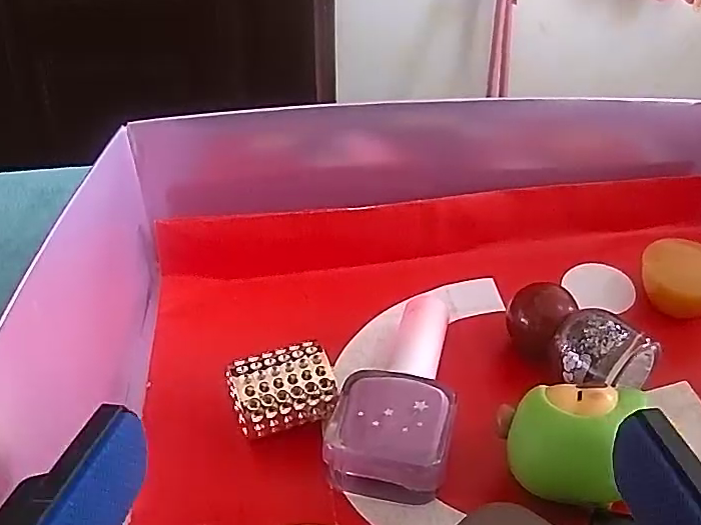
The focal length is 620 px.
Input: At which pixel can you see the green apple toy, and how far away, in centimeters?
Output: (x=568, y=441), 15 cm
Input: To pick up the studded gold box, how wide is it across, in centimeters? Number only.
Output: 3
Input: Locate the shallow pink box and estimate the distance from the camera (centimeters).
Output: (x=32, y=296), 14 cm
